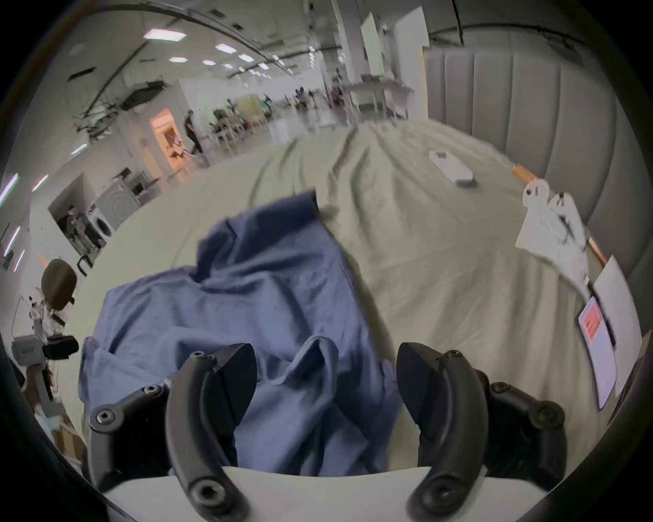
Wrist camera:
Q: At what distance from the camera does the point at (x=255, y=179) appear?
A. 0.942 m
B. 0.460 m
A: B. 0.460 m
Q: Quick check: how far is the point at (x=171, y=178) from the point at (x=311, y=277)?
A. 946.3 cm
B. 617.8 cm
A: B. 617.8 cm
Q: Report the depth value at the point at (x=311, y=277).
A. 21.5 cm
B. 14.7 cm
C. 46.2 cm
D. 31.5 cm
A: A. 21.5 cm
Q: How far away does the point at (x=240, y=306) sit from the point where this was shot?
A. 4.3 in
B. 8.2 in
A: B. 8.2 in
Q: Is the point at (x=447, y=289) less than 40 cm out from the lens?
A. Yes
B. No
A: A. Yes
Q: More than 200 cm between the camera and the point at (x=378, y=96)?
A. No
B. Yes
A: B. Yes
